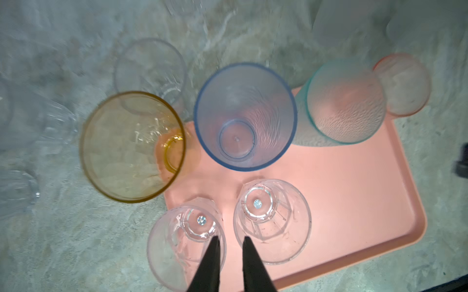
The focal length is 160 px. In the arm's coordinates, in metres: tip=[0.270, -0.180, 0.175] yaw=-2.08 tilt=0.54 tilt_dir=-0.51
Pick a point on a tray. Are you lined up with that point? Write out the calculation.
Tray: pixel (355, 183)
Where the gripper would land: (230, 190)
Offset right in the picture ≈ 0.204 m
Offset up in the picture ≈ 0.010 m
Picture right, in the arm's axes = (cos(yaw), sin(yaw)) = (cos(-2.08), sin(-2.08)) = (-0.487, -0.873)
Picture up, in the arm's axes = (-sin(yaw), cos(yaw)) = (0.873, -0.487)
Move = offset right · picture right + offset up · picture up = 0.204 · (-0.487, -0.873) + 0.010 · (0.873, -0.487) = (-0.091, -0.183) m
Target = tip + move = (0.270, -0.180) + (-0.091, -0.183) = (0.179, -0.363) m
Distance to move = √((-0.091)² + (-0.183)²) = 0.204 m
Lined up (within 0.02 m)? 0.204 ≥ 0.02, so no
